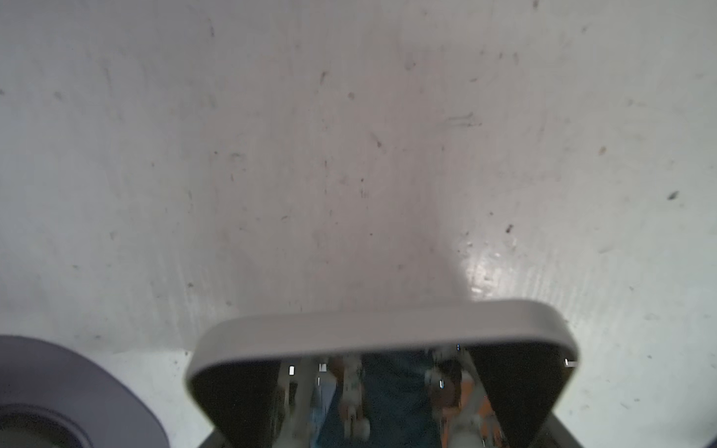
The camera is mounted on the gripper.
Q: How far off is the stand seen at (x=22, y=413) from whoever took this picture? Round it.
A: It's about 11 centimetres away.
Q: Nearer to camera: the spot at pixel (x=633, y=442), or the spot at pixel (x=131, y=60)?
A: The spot at pixel (x=131, y=60), it seems.
Q: How far back from the lens is the spot at pixel (x=103, y=266)? Round it.
A: It's about 10 centimetres away.
Q: How much is the distance from the spot at pixel (x=103, y=266) to the stand seen at (x=22, y=413)? Round it.
A: Around 6 centimetres, point to point.
Q: What's the range from the camera to the spot at pixel (x=105, y=28)? Round it.
A: Roughly 8 centimetres from the viewpoint.
